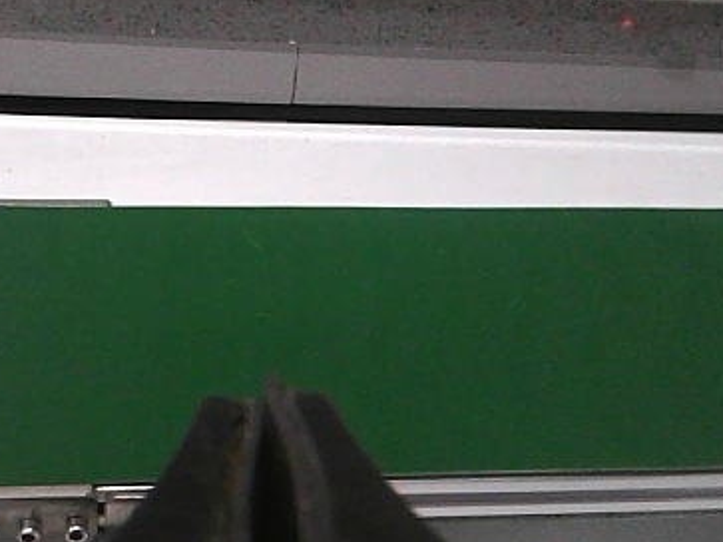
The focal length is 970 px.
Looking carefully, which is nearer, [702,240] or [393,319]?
[393,319]

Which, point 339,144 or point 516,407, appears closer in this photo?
point 516,407

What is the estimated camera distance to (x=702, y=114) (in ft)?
2.224

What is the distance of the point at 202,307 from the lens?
15.06 inches

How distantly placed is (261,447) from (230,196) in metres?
0.452

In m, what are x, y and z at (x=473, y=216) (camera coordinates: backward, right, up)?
(-0.452, 0.050, 0.025)

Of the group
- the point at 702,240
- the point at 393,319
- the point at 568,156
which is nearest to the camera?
the point at 393,319

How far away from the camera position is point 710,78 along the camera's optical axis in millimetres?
655

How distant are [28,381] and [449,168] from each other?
33.3 centimetres

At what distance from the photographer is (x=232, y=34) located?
1.906 feet

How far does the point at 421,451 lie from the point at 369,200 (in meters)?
0.250

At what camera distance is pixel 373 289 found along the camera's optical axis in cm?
40.4

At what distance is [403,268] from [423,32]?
0.758ft

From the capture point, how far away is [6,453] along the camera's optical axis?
0.315 metres

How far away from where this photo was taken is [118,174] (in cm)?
55.7

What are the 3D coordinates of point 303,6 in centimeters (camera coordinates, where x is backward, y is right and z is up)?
(-57.4, -3.4, 15.6)

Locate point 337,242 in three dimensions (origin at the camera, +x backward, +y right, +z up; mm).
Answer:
(-425, -10, 13)

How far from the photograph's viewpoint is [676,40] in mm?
623

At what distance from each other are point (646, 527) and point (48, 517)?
0.239m

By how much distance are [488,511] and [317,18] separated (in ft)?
1.108

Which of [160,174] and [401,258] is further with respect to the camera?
[160,174]

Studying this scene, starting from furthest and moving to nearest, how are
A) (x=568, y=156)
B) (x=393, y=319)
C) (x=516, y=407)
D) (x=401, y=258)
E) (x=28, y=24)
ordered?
(x=568, y=156) → (x=28, y=24) → (x=401, y=258) → (x=393, y=319) → (x=516, y=407)

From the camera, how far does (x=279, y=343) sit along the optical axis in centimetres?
37.3
